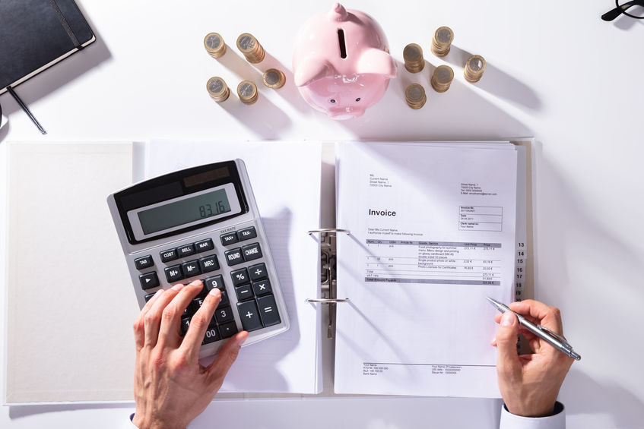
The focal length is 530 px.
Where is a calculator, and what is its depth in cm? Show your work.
Pixel: (203, 247)
Endpoints: (145, 181), (276, 334)
Apparent size = √((276 - 145)² + (334 - 181)²) = 201 px
Physical size ≈ 22.8 cm
Distance from the camera = focal length × physical size / apparent size = 530 × 22.8 / 201 = 60.1 cm
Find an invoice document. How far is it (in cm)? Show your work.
Pixel: (421, 265)
Endpoints: (410, 392), (435, 146)
Apparent size = √((435 - 410)² + (392 - 146)²) = 247 px
Physical size ≈ 29.7 cm
Distance from the camera = focal length × physical size / apparent size = 530 × 29.7 / 247 = 63.7 cm
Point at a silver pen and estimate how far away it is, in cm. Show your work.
Pixel: (539, 331)
Endpoints: (485, 297), (581, 358)
Apparent size = √((581 - 485)² + (358 - 297)²) = 114 px
Physical size ≈ 12.5 cm
Distance from the camera = focal length × physical size / apparent size = 530 × 12.5 / 114 = 58.1 cm
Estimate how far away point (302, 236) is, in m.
0.637
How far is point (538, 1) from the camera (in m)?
0.653
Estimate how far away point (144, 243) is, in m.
0.600
